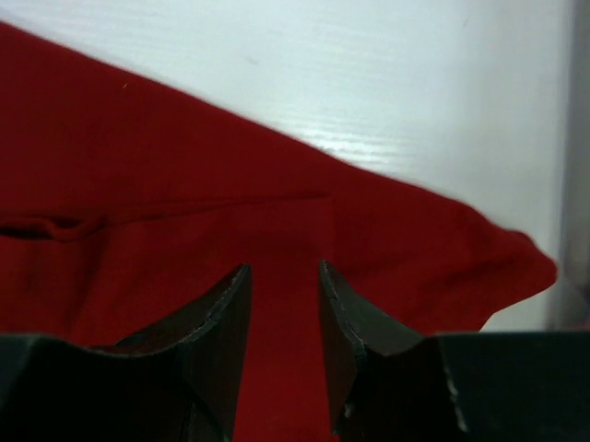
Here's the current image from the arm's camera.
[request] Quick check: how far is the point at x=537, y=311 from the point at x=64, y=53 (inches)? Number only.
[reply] 12.0
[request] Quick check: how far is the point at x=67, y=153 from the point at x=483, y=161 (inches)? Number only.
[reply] 8.6
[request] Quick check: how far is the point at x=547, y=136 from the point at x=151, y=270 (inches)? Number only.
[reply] 9.3
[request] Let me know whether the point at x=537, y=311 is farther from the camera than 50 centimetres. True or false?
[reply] False
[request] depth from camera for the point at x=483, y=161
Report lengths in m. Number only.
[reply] 0.209
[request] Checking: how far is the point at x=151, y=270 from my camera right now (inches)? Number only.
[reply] 7.4
